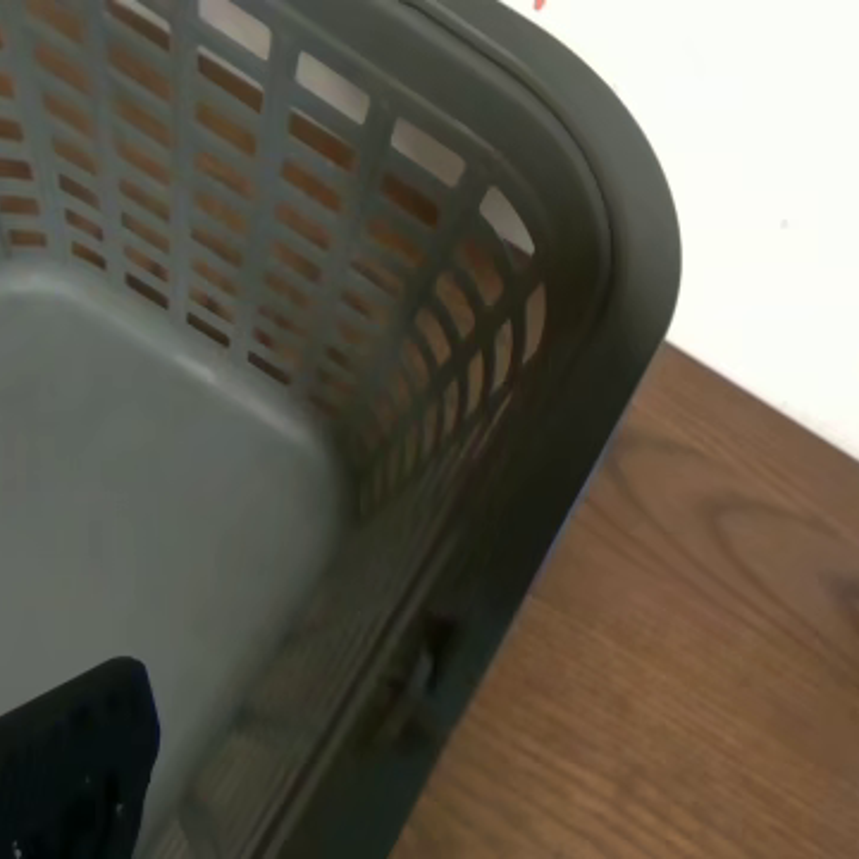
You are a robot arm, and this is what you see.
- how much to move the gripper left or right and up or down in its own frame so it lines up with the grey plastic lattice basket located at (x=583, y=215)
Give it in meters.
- Right 0.018 meters and up 0.032 meters.
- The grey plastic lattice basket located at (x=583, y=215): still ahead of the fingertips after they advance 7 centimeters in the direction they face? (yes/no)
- Yes.
